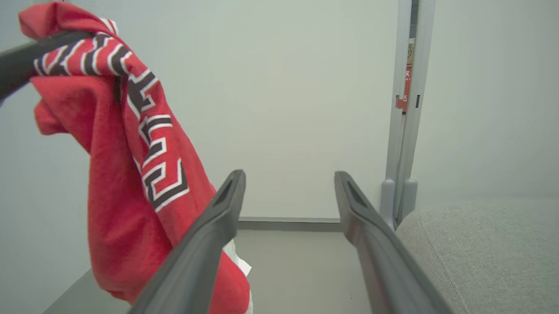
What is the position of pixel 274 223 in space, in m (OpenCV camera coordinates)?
(-0.021, 0.268, 0.895)

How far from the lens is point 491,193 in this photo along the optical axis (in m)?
0.66

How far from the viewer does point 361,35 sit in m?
0.57

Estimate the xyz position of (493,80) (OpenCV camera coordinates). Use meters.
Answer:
(0.557, -0.199, 0.552)

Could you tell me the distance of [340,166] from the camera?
71.1cm

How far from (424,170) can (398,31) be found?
403 mm

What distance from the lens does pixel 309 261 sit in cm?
71.7

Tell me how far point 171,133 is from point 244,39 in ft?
1.87

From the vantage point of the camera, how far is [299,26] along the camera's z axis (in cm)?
58.7

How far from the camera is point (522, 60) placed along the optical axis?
1.712 feet

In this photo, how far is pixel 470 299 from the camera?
246 mm

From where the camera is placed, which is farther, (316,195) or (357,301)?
(316,195)

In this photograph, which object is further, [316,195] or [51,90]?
[316,195]

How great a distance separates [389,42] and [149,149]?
635 millimetres

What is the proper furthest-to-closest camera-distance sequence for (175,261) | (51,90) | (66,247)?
1. (66,247)
2. (51,90)
3. (175,261)

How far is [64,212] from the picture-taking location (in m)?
0.61

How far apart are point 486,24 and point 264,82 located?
577 mm

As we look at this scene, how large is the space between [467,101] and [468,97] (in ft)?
0.04

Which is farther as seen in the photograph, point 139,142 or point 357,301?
point 357,301

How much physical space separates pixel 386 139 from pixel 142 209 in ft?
2.17

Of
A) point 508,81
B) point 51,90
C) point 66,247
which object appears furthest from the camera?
point 66,247

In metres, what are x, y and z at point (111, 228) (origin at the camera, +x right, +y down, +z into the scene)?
(-0.106, 0.045, 0.137)

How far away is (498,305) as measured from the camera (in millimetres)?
225
